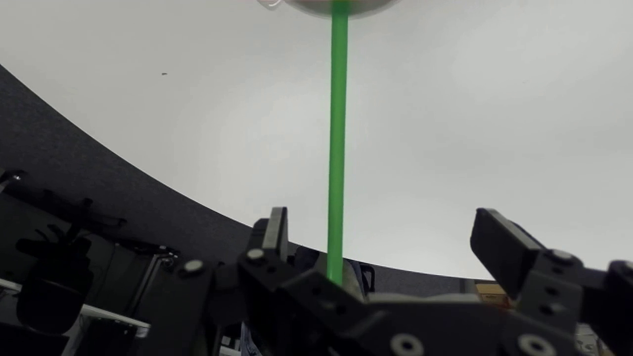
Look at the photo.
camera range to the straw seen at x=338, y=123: 154 mm.
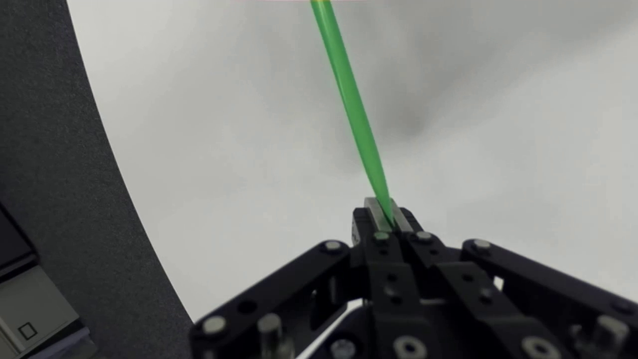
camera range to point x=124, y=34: 251 mm.
